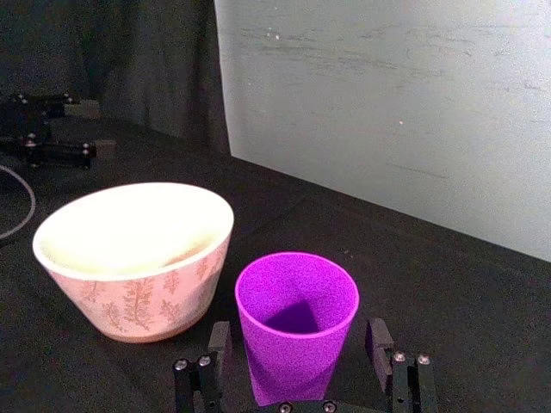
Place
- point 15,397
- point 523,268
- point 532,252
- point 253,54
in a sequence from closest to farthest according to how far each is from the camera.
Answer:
point 15,397 → point 523,268 → point 532,252 → point 253,54

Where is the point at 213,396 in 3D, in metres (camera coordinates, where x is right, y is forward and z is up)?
(-0.023, 0.125, -0.070)

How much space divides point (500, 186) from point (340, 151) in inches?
12.95

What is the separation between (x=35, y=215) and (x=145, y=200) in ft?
0.714

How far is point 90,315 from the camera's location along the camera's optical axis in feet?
0.714

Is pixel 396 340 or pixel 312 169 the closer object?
pixel 396 340

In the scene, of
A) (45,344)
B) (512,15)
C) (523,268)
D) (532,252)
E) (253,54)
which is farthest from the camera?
(253,54)

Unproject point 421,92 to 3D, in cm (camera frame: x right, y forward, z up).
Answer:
(27.9, 64.1, 21.8)

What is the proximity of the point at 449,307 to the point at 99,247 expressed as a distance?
30.2cm

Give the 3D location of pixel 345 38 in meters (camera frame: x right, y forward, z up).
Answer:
(0.145, 0.692, 0.347)

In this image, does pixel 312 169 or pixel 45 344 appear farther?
pixel 312 169

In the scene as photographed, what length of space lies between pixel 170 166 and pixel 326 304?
0.414m

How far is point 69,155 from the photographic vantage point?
31.5 centimetres

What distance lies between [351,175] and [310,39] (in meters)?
0.319

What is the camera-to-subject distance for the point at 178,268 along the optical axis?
20.1 centimetres

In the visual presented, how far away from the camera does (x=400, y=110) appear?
2.218ft

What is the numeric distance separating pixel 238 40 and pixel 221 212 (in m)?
0.727

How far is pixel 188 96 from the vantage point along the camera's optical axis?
2.913 ft

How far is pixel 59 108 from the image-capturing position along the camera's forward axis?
0.360 m

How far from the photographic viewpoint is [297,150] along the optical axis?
872 mm

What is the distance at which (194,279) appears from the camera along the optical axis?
0.715 ft

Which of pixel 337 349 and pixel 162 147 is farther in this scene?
pixel 162 147

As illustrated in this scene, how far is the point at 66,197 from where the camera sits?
45.6 cm
